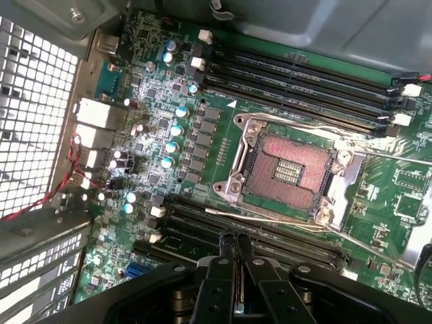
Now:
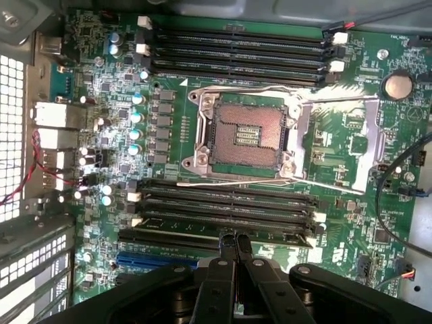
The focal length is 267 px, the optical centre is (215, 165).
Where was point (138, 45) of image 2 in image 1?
[194, 58]
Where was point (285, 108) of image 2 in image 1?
[334, 151]
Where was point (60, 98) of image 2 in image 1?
[104, 95]
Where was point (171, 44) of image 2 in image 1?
[226, 62]
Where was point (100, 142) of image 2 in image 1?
[134, 148]
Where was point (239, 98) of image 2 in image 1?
[287, 131]
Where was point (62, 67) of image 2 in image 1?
[112, 66]
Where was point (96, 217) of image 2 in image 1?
[114, 221]
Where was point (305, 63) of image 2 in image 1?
[365, 108]
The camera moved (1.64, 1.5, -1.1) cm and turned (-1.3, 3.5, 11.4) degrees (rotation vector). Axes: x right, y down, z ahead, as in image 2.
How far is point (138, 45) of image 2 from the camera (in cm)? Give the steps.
Same point in image 1: (194, 58)
Lens distortion: small
With the camera's turn undone = (194, 58) rotated by (1.3, -3.5, -11.4) degrees = (156, 58)
Parallax in x = 156 - 138 = 18 px
Pixels from centre = 156 - 215 = -59 px
Depth = (focal length · move right - pixels from centre · move ahead) / parallax = (267 · 1.64 - (-59) · (-1.1)) / 18 = (437.88 - 64.9) / 18 = 372.98 / 18 = 20.7 cm
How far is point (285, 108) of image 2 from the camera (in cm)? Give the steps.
Same point in image 1: (334, 151)
Lens distortion: small
With the camera's turn undone = (334, 151) rotated by (1.3, -3.5, -11.4) degrees = (310, 124)
Parallax in x = 310 - 285 = 25 px
Pixels from centre = 310 - 215 = 95 px
Depth = (focal length · move right - pixels from centre · move ahead) / parallax = (267 · 1.64 - 95 · (-1.1)) / 25 = (437.88 - (-104.5)) / 25 = 542.38 / 25 = 21.7 cm
